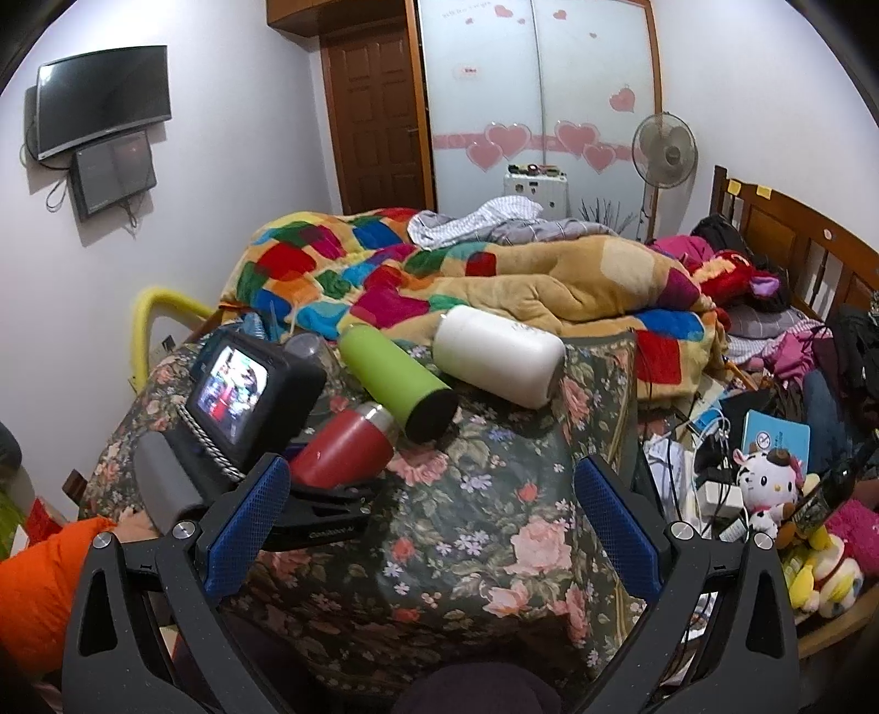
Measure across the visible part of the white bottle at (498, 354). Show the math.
Actual size ≈ 7.9 cm
Edge pixels: (486, 390), (510, 320)
Apparent size = √((510 − 486)² + (390 − 320)²) = 74 px
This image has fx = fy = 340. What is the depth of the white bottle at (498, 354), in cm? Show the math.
Distance from the camera = focal length × actual size / apparent size = 340 × 7.9 / 74 = 36.3 cm
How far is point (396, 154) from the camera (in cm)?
245.1
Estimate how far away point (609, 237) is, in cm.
65.6
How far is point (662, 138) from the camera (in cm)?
110.2
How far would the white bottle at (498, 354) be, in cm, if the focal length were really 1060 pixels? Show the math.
Distance from the camera = focal length × actual size / apparent size = 1060 × 7.9 / 74 = 113.2 cm
